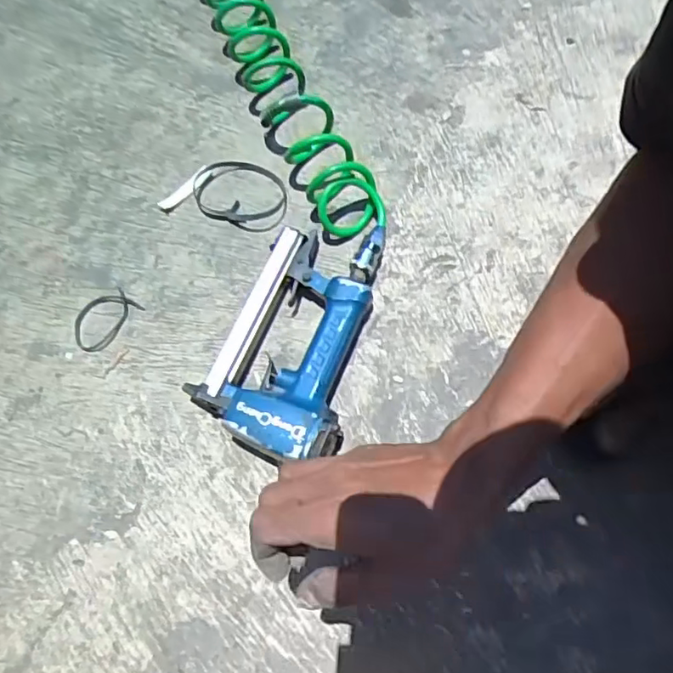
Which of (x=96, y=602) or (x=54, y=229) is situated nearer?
(x=96, y=602)

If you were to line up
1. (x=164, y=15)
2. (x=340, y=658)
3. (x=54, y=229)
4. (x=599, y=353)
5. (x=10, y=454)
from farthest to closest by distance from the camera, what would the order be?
(x=164, y=15) → (x=54, y=229) → (x=10, y=454) → (x=340, y=658) → (x=599, y=353)

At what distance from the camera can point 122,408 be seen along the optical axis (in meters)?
0.547

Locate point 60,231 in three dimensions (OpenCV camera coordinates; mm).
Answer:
(-281, -107, 605)

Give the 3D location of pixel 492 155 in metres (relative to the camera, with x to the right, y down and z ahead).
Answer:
(0.156, -0.181, 0.595)

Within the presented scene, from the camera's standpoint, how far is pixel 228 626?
0.486 m

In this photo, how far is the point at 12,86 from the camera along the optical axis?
0.659 m

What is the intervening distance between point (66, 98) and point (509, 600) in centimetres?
66.6

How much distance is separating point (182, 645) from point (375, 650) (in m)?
0.157

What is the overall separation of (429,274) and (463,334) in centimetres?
6.7

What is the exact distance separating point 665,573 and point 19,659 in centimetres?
52.8

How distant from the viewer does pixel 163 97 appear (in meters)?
0.643

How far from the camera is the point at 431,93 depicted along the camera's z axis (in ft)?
2.034

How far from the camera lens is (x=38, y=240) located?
603 millimetres

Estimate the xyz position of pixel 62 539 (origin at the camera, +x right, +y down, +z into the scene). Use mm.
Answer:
(-237, 176, 514)

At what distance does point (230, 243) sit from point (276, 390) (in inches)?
6.61

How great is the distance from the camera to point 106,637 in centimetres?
48.8

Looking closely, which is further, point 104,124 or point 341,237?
point 104,124

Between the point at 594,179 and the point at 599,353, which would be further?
the point at 594,179

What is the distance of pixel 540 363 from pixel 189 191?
16.36 inches

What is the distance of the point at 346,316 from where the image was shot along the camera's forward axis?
51.9cm

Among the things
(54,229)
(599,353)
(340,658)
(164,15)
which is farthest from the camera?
(164,15)

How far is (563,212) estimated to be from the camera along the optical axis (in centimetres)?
57.3
